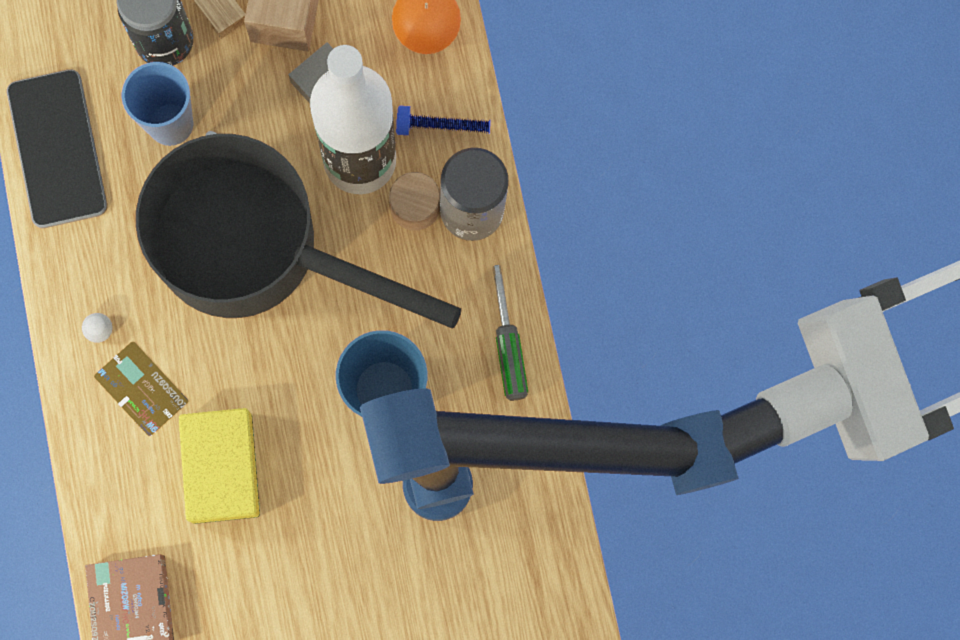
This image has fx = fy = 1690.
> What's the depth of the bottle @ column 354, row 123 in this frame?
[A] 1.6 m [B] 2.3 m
A
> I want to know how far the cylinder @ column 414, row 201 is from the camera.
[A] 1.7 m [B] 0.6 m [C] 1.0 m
A
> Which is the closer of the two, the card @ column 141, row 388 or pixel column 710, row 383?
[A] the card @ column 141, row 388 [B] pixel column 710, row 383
A
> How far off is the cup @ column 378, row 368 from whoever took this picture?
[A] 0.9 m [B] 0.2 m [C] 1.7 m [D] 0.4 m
C
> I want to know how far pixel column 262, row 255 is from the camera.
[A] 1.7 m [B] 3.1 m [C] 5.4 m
A
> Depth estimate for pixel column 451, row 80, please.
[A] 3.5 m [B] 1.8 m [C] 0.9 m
B
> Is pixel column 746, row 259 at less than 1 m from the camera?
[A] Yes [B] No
B
